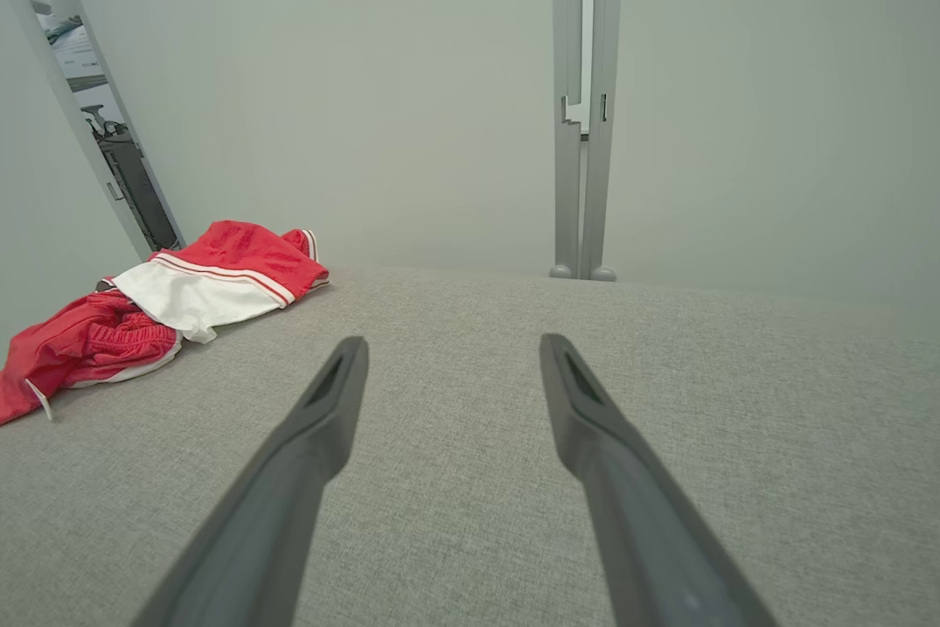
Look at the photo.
The nearer to the camera, of the red cloth located at <98, 339> and the garment located at <246, 272>, is the red cloth.
Lengthwise, the garment located at <246, 272> comes in at around 19.2 centimetres.
The direct distance between the red cloth located at <98, 339> and the garment located at <246, 272> works out to 14.0 centimetres.
